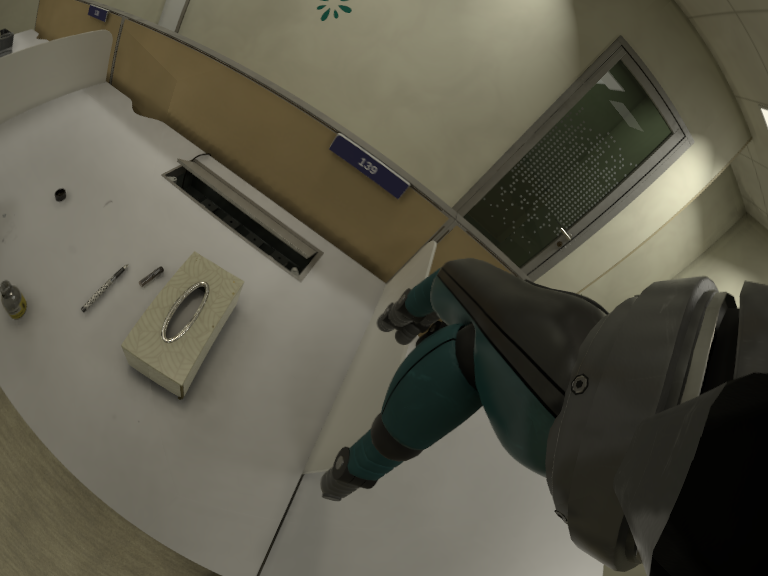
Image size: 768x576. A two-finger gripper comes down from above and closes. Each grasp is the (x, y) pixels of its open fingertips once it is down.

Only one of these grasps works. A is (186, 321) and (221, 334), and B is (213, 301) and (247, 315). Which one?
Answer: A

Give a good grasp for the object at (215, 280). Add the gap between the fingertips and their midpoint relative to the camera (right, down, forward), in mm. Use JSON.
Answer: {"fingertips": [[186, 321], [218, 340]], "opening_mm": 59, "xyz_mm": [-271, 64, 399]}

